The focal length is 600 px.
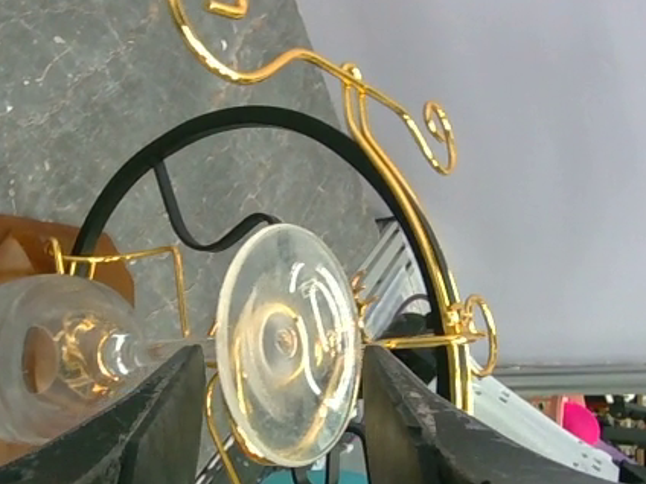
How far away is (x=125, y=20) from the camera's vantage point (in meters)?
0.507

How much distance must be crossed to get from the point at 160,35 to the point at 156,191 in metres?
0.148

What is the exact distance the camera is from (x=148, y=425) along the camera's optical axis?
0.291ft

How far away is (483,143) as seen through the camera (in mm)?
804

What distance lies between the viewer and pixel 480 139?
0.803 meters

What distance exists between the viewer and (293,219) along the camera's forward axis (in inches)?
26.83

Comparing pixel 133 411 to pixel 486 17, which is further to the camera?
pixel 486 17

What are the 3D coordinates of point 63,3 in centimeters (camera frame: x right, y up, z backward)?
(-20.0, 18.4, -45.3)

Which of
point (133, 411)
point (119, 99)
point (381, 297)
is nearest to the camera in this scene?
point (133, 411)

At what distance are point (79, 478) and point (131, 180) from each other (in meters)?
0.318

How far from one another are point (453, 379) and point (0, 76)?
1.172 ft

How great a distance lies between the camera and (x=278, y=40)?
28.11 inches

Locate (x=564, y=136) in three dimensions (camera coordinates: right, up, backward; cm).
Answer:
(30.0, 13.1, -76.1)

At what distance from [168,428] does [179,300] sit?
1.333 feet

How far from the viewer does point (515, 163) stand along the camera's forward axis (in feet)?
2.626

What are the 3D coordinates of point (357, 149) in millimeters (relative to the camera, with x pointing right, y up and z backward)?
(15, 42, -278)

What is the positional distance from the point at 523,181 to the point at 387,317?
0.258 m

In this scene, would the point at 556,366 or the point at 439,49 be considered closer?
the point at 439,49

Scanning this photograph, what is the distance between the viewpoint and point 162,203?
0.511 metres

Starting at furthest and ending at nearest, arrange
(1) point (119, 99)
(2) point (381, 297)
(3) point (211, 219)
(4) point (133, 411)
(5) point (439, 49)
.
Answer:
(2) point (381, 297), (5) point (439, 49), (3) point (211, 219), (1) point (119, 99), (4) point (133, 411)

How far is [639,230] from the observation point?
0.780 metres

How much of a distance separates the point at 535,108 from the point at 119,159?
0.522m

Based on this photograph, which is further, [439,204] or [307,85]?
[439,204]
